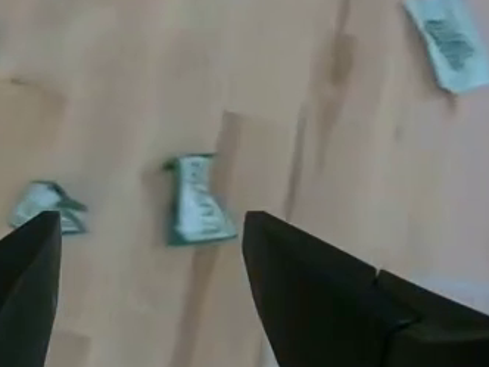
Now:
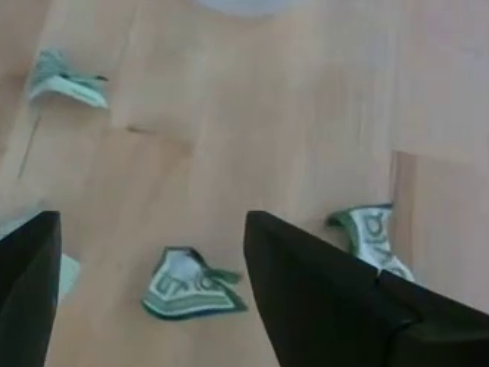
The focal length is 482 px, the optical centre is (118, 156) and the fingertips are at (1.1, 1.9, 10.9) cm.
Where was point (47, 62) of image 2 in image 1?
out of view
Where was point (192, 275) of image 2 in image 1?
[53, 204]
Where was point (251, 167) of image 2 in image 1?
[112, 119]
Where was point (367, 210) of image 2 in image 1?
[194, 157]
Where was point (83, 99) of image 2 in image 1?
out of view
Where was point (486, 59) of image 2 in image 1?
[310, 40]
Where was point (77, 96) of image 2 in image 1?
out of view
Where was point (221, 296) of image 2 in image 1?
[67, 221]
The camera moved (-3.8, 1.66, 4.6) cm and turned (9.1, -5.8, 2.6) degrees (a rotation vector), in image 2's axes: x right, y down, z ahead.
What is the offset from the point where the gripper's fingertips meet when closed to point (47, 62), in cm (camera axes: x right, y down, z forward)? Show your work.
Same point in image 1: out of view, so can't triangulate
Depth ≈ 22.7 cm
Right of the camera = (x − centre x) × depth / focal length = (47 − 118) × 22.7 / 482 = -3.3 cm
Down from the camera = (y − centre y) × depth / focal length = (62 − 156) × 22.7 / 482 = -4.4 cm
Offset = (right, down, depth) − fingertips = (-3.3, -4.4, 22.7) − (1.1, 1.9, 10.9) = (-4.4, -6.3, 11.8) cm
Would closing now pinch that exact spot? no
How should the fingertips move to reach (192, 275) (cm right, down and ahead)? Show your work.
Same point in image 1: (53, 204)
Lens distortion: small
Corrected for the turn = (53, 204) rotated by (-9.1, 5.8, -2.6) degrees = (105, 284)
Parallax in x = 105 − 192 = -87 px
Pixels from centre = 105 − 118 = -13 px
Depth = (focal length × move right − pixels from centre × move ahead) / parallax = (482 × (-3.8) − (-13) × 4.6) / (-87) = (-1831.6 − (-59.8)) / (-87) = -1771.8 / (-87) = 20.4 cm
Right of the camera = (x − centre x) × depth / focal length = (192 − 118) × 20.4 / 482 = 3.1 cm
Down from the camera = (y − centre y) × depth / focal length = (275 − 156) × 20.4 / 482 = 5.0 cm
Offset = (right, down, depth) − fingertips = (3.1, 5.0, 20.4) − (1.1, 1.9, 10.9) = (2.0, 3.1, 9.5) cm
Would closing now pinch that exact spot? no
